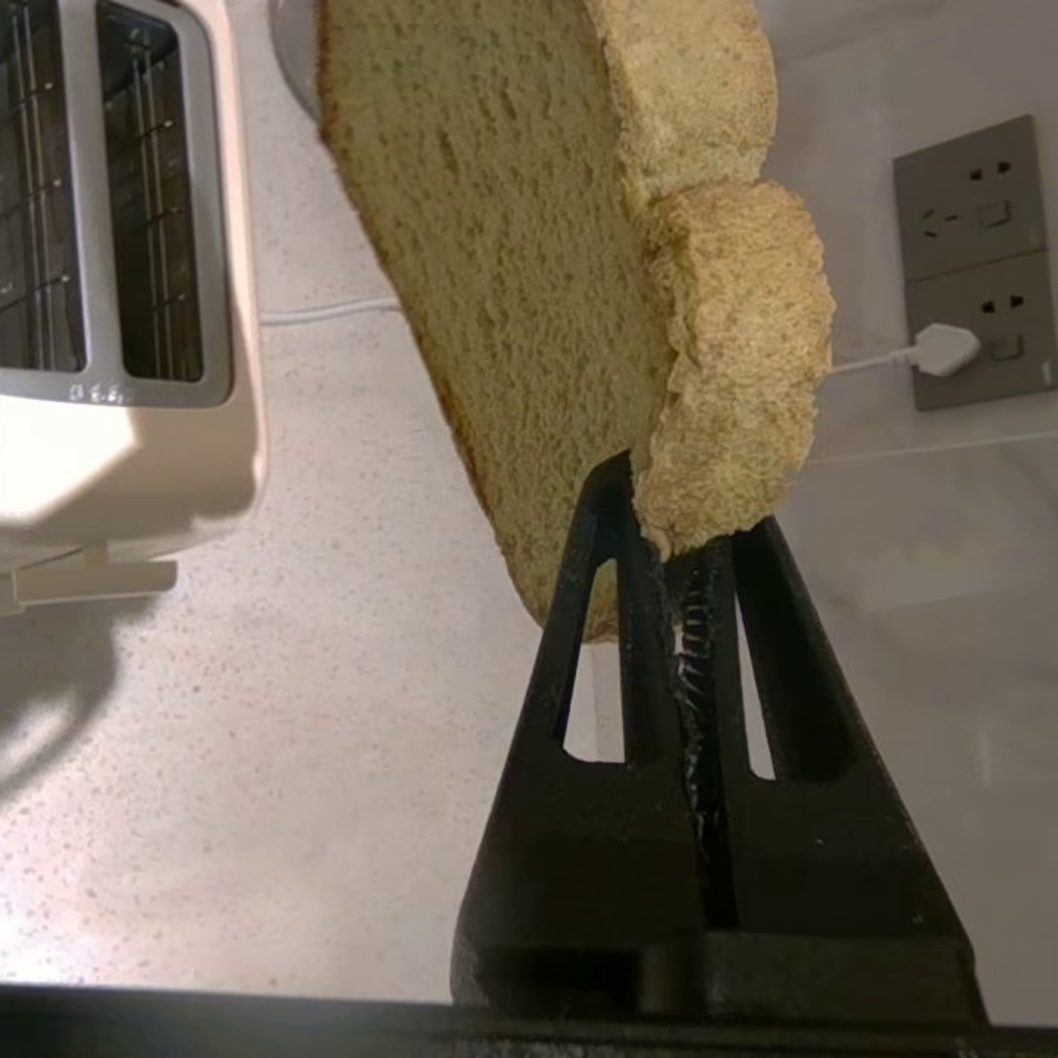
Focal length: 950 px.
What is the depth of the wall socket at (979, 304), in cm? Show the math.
Actual size ≈ 16.8 cm
Edges: (962, 137), (989, 399)
Apparent size = sqrt((989 - 962)^2 + (399 - 137)^2) = 263 px
Distance from the camera = focal length * actual size / apparent size = 950 * 16.8 / 263 = 60.7 cm
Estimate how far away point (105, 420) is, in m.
0.307
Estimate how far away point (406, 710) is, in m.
0.605
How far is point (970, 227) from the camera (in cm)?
59.0
